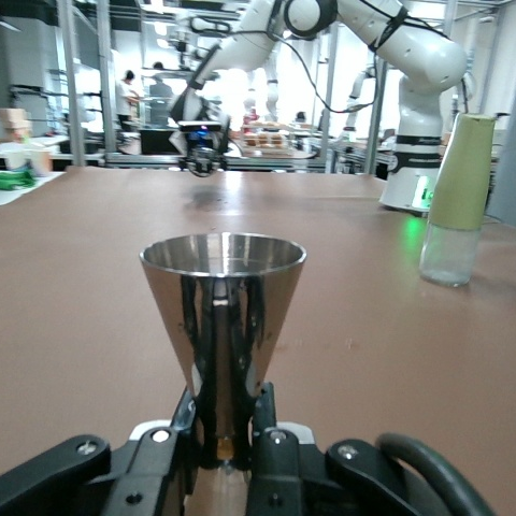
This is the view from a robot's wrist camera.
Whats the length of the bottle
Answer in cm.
close to 23.4 centimetres

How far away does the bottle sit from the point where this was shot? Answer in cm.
The bottle sits about 56.3 centimetres away.

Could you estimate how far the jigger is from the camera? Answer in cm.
Around 10.5 centimetres.

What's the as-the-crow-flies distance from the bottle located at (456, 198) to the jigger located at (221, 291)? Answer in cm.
Around 54.6 centimetres.

